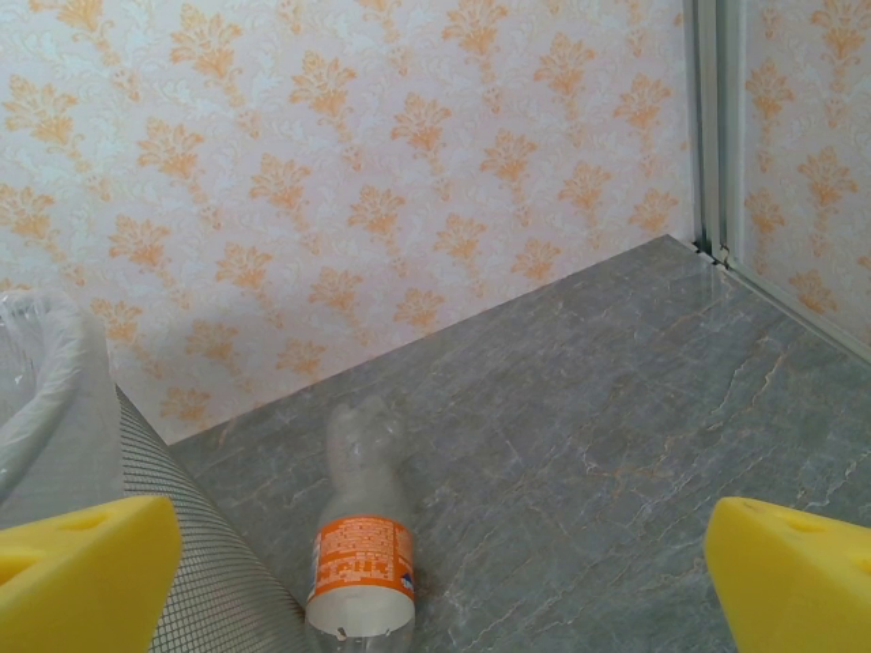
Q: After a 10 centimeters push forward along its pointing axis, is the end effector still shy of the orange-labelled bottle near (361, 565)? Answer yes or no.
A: yes
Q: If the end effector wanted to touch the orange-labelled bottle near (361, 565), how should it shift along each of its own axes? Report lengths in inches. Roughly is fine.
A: Shift 2 inches to the left, 8 inches down and 7 inches forward.
